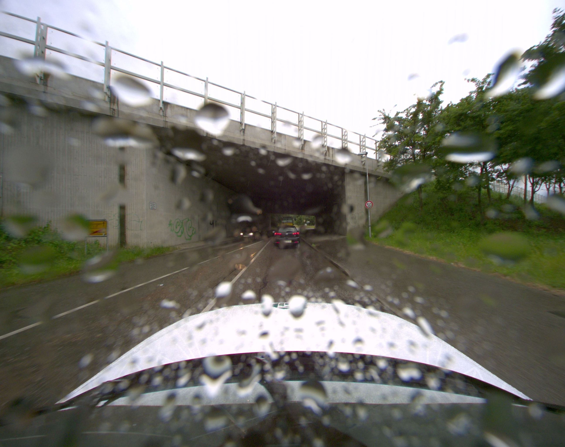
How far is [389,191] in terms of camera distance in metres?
24.7

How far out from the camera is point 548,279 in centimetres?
441

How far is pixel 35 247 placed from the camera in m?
8.35

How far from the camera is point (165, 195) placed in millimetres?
14919

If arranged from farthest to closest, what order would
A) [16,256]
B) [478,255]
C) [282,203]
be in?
[282,203] → [16,256] → [478,255]

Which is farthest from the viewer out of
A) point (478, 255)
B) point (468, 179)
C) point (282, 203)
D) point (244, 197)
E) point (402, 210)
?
point (282, 203)

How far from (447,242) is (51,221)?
18779 millimetres

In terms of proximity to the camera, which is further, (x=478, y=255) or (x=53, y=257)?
(x=53, y=257)

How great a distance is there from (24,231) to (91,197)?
3545 mm

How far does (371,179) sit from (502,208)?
36.5 feet

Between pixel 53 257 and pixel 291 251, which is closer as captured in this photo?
pixel 53 257

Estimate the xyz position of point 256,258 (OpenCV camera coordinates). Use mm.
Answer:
(-1376, 1603, 9607)

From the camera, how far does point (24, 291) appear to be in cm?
521

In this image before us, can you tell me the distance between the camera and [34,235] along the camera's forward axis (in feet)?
29.2

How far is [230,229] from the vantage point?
91.7ft

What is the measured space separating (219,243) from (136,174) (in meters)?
7.29

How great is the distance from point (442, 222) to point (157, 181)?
2162 cm

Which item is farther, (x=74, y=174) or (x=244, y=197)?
(x=244, y=197)

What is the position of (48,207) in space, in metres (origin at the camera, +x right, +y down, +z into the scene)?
(-12.22, -0.76, 10.84)

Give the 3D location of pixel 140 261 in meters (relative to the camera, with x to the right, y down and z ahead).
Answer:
(-6.56, 1.75, 9.49)

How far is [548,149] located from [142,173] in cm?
2039

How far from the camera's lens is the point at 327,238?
60.8ft

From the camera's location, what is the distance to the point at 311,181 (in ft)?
82.0
